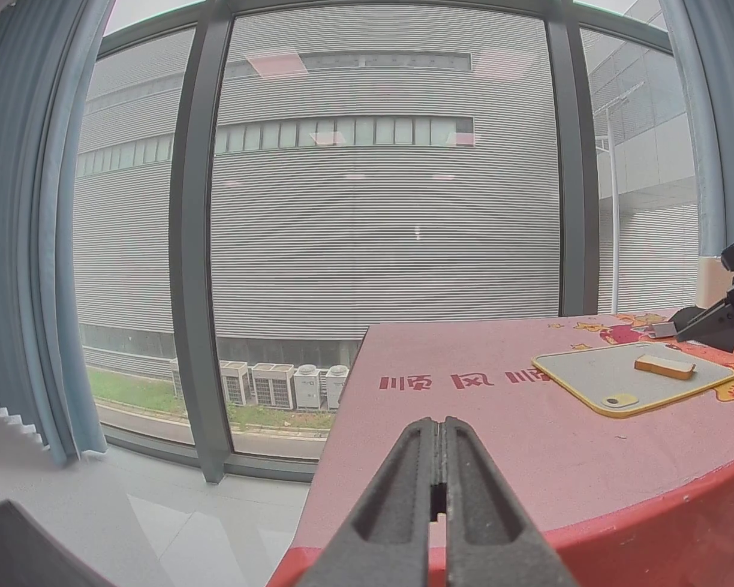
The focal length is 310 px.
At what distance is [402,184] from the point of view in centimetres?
111.2

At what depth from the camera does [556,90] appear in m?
0.957

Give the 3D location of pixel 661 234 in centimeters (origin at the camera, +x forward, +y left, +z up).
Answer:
(97.6, -128.0, 24.1)

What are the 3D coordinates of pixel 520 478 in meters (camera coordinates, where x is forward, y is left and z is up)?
(0.199, -0.109, -0.143)

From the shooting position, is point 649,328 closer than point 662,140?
Yes

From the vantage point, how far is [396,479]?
2.64 inches

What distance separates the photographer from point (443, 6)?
0.971 meters

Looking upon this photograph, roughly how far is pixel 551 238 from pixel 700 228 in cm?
67.0

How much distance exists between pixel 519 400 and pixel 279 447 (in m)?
1.290

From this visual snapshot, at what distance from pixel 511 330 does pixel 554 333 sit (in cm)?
9.3

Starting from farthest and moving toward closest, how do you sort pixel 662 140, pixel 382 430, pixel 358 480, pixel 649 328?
1. pixel 662 140
2. pixel 649 328
3. pixel 382 430
4. pixel 358 480

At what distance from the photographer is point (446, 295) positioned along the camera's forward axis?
1.156m

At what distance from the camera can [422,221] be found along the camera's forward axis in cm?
112.4

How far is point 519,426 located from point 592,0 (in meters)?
1.804

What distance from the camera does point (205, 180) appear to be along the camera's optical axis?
3.807 feet

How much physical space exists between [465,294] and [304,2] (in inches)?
55.74

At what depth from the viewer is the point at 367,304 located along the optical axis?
119.4 cm

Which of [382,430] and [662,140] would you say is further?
[662,140]

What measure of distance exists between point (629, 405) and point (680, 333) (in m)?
0.360

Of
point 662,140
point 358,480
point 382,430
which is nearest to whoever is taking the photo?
point 358,480

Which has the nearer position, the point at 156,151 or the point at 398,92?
the point at 398,92

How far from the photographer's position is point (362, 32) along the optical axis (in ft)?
3.383

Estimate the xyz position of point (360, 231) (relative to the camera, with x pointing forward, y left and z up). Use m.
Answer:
(1.156, 0.028, 0.231)
